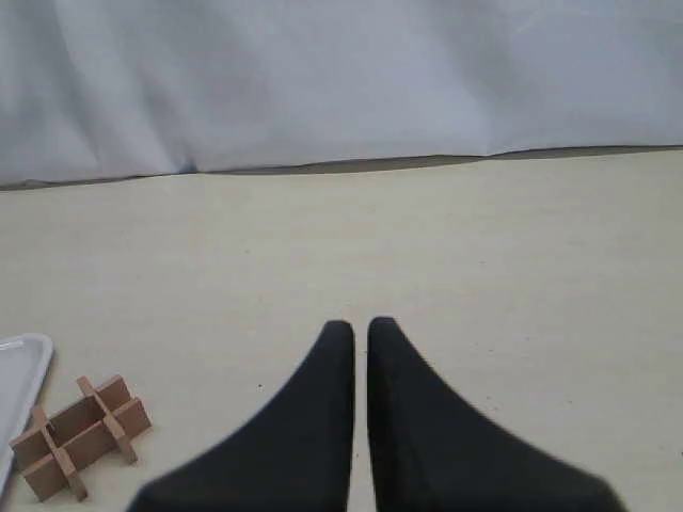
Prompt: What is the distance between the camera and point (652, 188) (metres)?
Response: About 0.571 metres.

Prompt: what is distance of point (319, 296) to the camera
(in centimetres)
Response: About 47.0 centimetres.

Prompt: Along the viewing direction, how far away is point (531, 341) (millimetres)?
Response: About 392 millimetres.

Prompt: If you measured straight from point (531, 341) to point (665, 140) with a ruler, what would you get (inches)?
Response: About 16.0 inches.

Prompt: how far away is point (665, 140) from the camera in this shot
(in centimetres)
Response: About 64.4 centimetres.

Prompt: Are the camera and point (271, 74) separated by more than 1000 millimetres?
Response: No.

